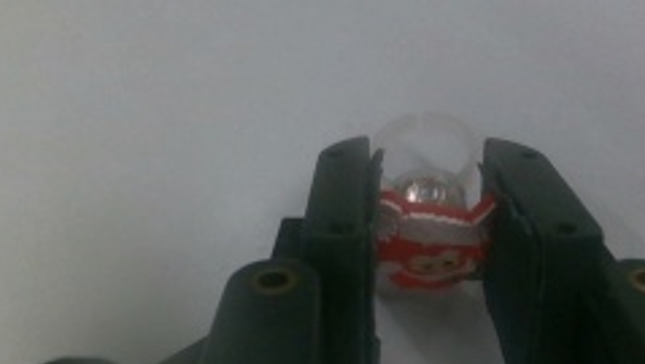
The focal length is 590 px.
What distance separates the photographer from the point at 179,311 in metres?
0.116

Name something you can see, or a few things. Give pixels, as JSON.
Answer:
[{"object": "small clear capsule", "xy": [425, 214]}]

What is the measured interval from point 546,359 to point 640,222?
0.059 meters

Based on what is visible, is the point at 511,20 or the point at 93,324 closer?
the point at 93,324

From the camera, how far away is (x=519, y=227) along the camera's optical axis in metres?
0.071

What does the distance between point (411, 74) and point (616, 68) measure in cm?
4.8

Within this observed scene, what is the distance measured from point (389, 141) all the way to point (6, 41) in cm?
10.5

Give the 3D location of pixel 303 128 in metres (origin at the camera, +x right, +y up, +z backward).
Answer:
(-0.004, 0.012, -0.131)

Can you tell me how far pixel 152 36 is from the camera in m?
0.148

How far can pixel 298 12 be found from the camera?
0.147 m

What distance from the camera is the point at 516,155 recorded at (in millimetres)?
85

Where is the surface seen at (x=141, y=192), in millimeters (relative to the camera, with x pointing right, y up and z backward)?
(-38, -2, -128)

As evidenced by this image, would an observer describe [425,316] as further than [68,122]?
No

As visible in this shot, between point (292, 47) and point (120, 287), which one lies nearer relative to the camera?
point (120, 287)

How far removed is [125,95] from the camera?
0.460ft

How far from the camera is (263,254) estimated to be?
11.9 cm

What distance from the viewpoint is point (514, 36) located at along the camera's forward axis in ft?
0.450
